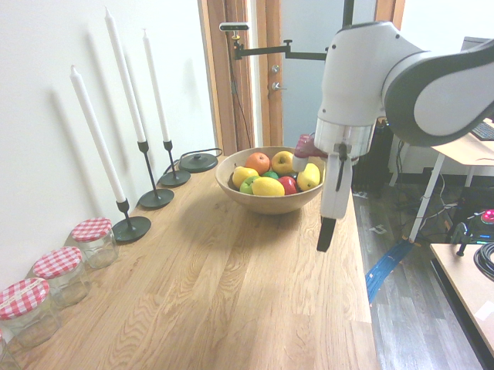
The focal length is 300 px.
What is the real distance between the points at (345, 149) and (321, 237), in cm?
15.7
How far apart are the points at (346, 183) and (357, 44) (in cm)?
18.1
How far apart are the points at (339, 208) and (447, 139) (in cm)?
15.4
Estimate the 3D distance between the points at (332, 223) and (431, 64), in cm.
25.9
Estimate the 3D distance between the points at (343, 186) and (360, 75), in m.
0.148
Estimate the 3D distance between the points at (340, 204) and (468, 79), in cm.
20.2
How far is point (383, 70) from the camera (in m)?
0.406
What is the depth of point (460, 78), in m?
0.310
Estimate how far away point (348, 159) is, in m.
0.450
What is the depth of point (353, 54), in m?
0.395
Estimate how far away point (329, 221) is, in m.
0.488
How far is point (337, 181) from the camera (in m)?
0.410
